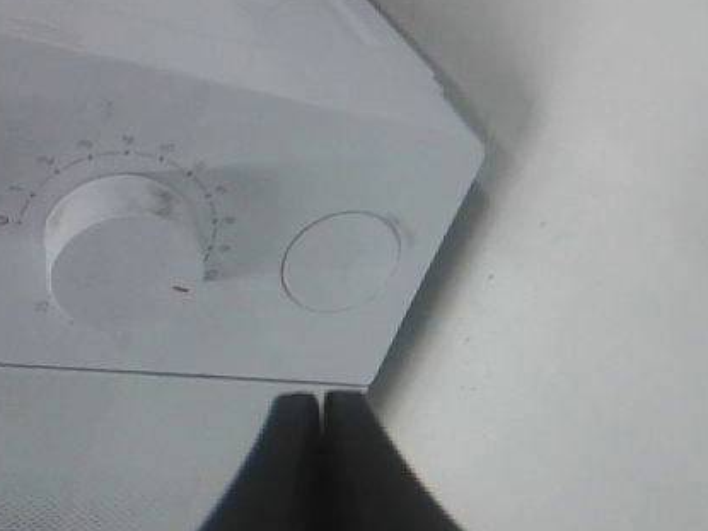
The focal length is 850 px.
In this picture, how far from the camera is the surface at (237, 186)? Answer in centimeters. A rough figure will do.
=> 21 cm.
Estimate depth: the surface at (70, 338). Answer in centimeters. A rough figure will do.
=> 22 cm.
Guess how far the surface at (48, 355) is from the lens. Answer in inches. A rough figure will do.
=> 9 in.
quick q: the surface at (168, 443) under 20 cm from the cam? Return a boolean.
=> False
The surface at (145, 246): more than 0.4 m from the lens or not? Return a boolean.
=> False
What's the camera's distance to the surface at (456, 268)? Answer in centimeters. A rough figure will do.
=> 27 cm.
